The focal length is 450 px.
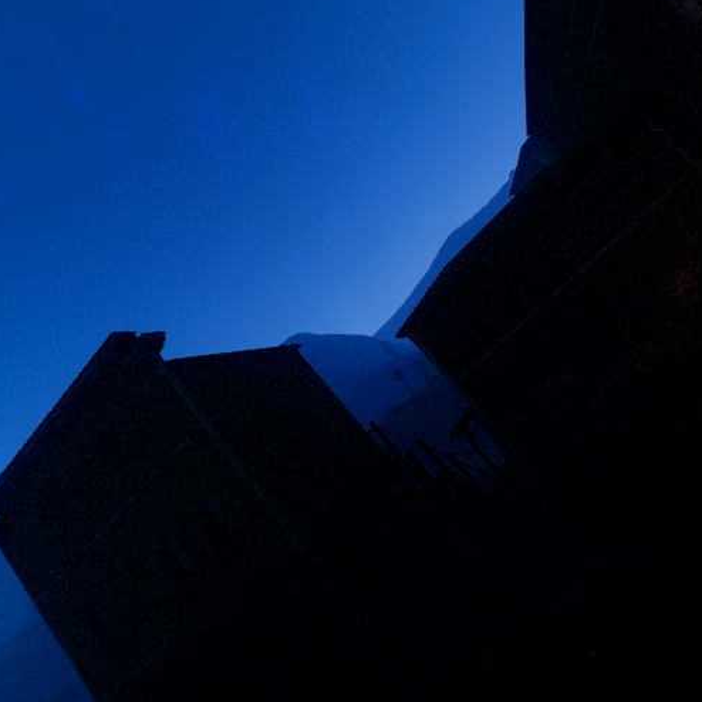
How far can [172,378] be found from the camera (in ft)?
45.4

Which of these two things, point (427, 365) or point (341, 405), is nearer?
point (341, 405)

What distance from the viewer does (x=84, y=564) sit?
15699 mm

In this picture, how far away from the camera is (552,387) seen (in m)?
11.7

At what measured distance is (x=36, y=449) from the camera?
52.1 ft

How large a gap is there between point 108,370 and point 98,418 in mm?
1661

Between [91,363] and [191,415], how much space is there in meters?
3.74

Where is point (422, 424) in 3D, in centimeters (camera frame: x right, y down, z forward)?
(624, 631, 3892)

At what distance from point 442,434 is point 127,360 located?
2815 centimetres

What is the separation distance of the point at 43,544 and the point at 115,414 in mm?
5841

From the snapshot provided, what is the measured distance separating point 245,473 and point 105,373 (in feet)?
18.5

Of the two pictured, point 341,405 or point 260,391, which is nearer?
point 260,391

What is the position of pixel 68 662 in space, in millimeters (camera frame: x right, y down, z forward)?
(-35686, 39692, 61158)

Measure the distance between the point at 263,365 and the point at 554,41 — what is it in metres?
14.3

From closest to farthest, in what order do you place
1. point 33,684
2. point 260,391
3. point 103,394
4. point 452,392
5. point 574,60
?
point 574,60 < point 103,394 < point 260,391 < point 452,392 < point 33,684

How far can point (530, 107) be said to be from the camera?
1753 centimetres

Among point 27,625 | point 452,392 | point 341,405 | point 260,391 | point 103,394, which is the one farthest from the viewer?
point 27,625

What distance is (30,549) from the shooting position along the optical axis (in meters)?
16.6

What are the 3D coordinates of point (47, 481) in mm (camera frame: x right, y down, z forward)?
(-10157, 4375, 16088)

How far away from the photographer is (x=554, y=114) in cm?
1621

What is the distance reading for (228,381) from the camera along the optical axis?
15.7 m

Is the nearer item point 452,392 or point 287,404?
point 287,404

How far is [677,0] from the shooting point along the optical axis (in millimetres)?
7789
